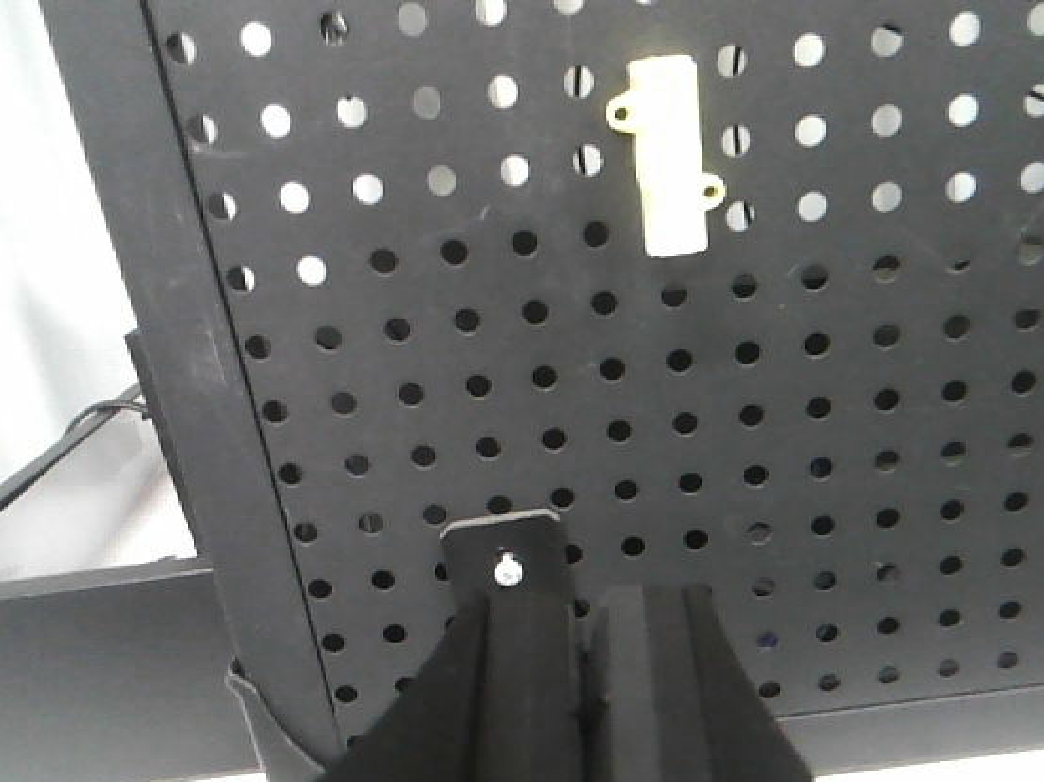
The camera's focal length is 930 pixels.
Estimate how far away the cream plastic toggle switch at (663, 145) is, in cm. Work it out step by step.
True size ≈ 3.9 cm
Edges: (643, 60), (689, 256)
Size in the image = sqrt((689 - 643)^2 + (256 - 60)^2) = 201 px
Distance from the camera = focal length * true size / size in the image = 930 * 3.9 / 201 = 18.0 cm
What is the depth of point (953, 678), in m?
0.247
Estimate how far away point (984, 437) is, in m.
0.222
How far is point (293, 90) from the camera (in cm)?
18.9
